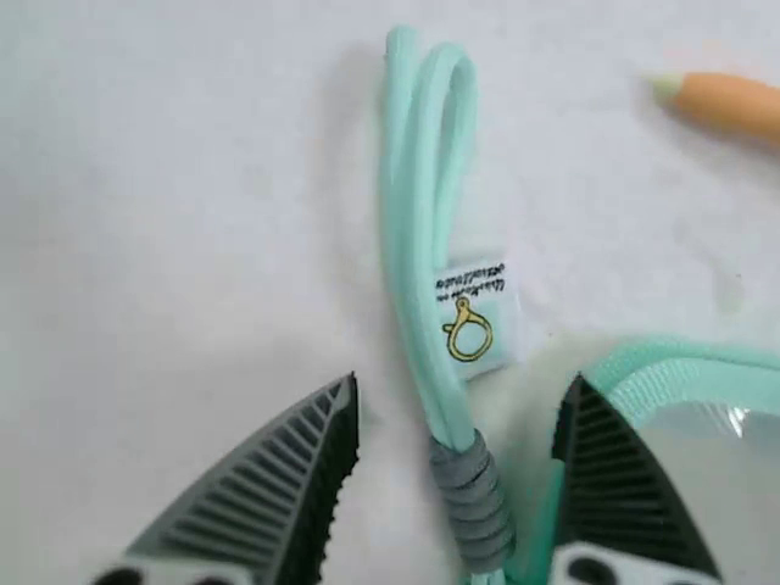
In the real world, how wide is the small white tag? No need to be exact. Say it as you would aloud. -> two centimetres
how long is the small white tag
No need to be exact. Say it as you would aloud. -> three centimetres
